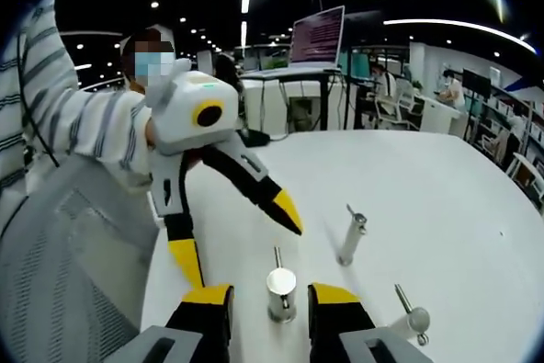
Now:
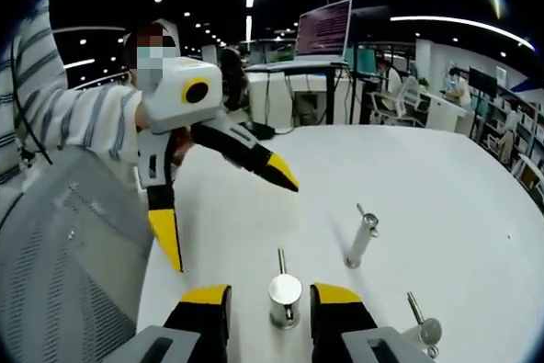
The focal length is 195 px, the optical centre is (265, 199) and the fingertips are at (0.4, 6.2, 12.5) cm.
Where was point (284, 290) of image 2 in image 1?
[280, 283]
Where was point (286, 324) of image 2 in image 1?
[283, 318]
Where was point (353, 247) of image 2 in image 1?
[344, 246]
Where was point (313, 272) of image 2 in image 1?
[308, 269]
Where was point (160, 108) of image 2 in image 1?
[170, 130]
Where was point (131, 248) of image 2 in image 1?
[132, 250]
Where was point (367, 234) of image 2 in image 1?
[357, 233]
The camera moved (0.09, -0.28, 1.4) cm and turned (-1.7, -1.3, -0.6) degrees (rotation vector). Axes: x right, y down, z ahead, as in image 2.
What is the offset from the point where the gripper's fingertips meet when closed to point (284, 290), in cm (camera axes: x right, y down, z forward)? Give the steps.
Match in image 1: (280, 283)
Lens distortion: too large to triangulate
Estimated depth ≈ 10.1 cm
Right of the camera ≈ 1.0 cm
Down from the camera ≈ 5.1 cm
From the fingertips = (right, down, depth) − fingertips = (1.0, 5.1, 10.1) − (0.4, 6.2, 12.5) = (0.6, -1.1, -2.4) cm
If I closed now, would that point be between the fingertips? maybe
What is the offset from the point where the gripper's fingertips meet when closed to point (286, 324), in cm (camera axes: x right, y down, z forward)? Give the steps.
Match in image 1: (283, 318)
Lens distortion: too large to triangulate
Estimated depth ≈ 13.4 cm
Right of the camera ≈ 1.7 cm
Down from the camera ≈ 10.1 cm
From the fingertips = (right, down, depth) − fingertips = (1.7, 10.1, 13.4) − (0.4, 6.2, 12.5) = (1.3, 3.9, 0.9) cm
If I closed now, would that point be between the fingertips? no
